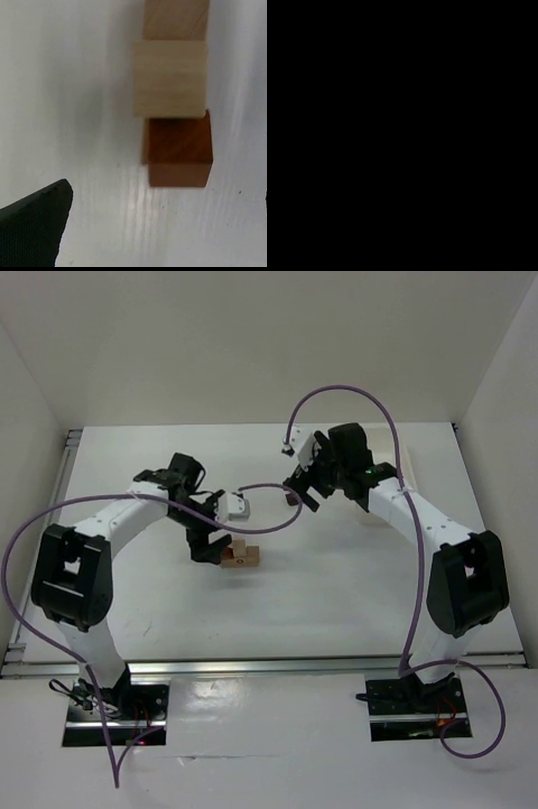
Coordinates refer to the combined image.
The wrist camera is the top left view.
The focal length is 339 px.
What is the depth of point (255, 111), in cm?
21.1
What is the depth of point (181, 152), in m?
0.15
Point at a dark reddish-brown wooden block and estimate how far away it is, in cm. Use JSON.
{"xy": [179, 150], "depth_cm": 15.4}
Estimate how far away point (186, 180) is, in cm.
16.5
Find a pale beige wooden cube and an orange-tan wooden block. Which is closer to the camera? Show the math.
Pale beige wooden cube: pixel (170, 78), depth ≈ 13.2 cm
Orange-tan wooden block: pixel (178, 4), depth ≈ 15.3 cm
Comparison: 13.2 < 15.3
Closer: pale beige wooden cube
